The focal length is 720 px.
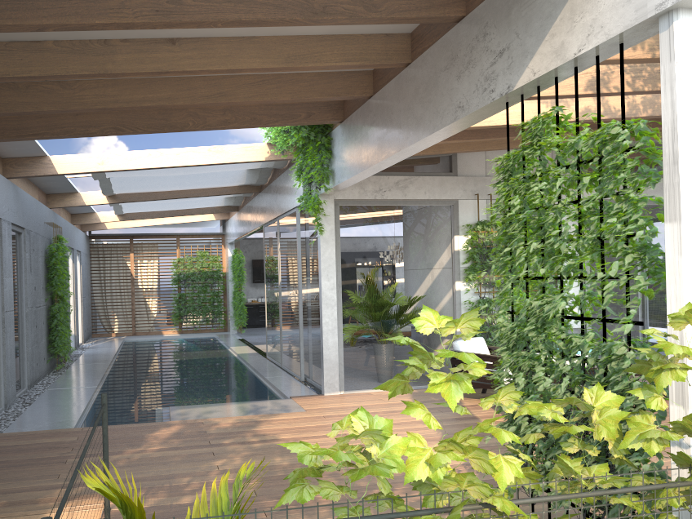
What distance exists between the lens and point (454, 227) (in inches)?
405

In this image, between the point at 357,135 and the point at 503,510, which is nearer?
the point at 503,510

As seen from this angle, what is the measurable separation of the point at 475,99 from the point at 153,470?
13.0ft

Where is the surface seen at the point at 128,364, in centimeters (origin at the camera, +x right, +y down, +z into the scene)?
(-449, 217, 1482)

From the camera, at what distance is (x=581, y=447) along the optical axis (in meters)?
2.74

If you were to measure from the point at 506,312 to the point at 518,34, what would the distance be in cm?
175

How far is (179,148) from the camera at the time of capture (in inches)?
417

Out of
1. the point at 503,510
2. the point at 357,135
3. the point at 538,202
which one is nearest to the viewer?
the point at 503,510

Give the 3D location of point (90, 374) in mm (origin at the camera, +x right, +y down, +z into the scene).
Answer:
(-4495, 2035, 12633)

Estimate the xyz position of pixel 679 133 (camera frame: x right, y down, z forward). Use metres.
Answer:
(1.44, -0.54, 3.17)

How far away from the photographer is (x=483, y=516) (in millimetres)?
3052

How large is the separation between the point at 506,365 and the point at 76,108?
454cm

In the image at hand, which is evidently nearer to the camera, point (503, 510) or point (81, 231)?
point (503, 510)

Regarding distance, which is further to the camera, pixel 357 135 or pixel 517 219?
pixel 357 135

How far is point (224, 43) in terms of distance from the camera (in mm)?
5884

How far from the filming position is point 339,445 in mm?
2233

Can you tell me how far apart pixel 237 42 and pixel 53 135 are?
2.89 meters

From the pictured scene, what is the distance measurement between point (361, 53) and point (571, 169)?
274cm

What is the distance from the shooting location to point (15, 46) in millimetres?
5476

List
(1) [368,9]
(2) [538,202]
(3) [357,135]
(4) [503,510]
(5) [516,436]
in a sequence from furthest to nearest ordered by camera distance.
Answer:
1. (3) [357,135]
2. (1) [368,9]
3. (2) [538,202]
4. (5) [516,436]
5. (4) [503,510]

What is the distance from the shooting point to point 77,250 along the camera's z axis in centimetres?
1852

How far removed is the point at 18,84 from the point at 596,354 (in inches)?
216

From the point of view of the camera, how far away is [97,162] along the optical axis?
33.8ft
